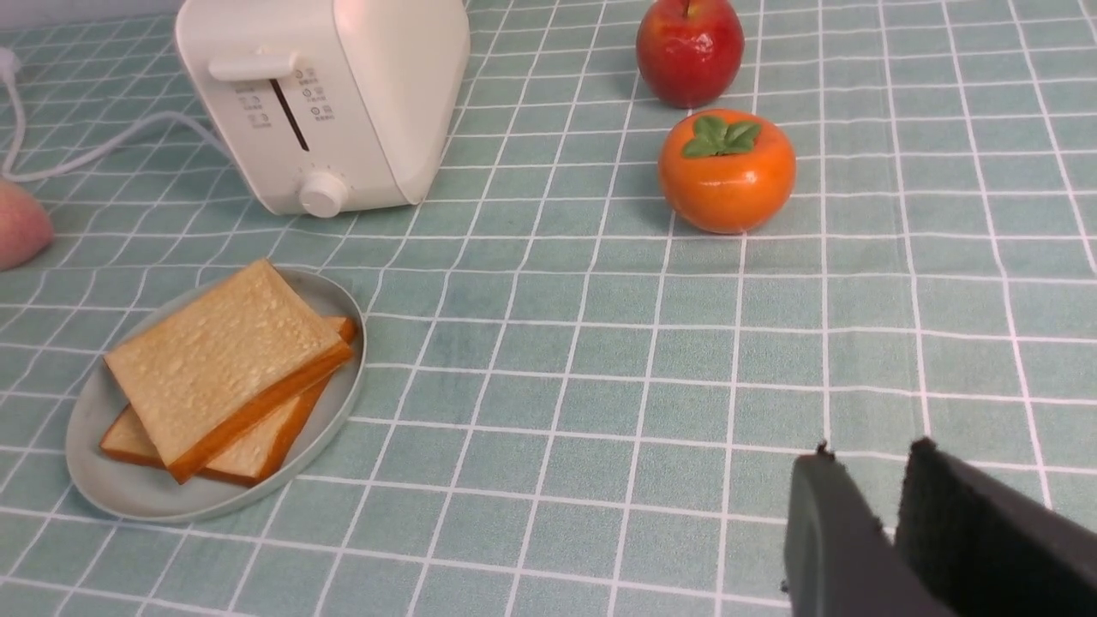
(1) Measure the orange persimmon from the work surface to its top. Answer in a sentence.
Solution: The orange persimmon stands 59 mm high.
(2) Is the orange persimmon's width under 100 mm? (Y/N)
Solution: Y
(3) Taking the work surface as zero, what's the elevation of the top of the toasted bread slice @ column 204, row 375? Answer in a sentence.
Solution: The top of the toasted bread slice @ column 204, row 375 is 46 mm above the work surface.
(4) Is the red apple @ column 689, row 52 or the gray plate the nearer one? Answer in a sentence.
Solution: Looking at the red apple @ column 689, row 52 and the gray plate, the camera sits closer to the gray plate.
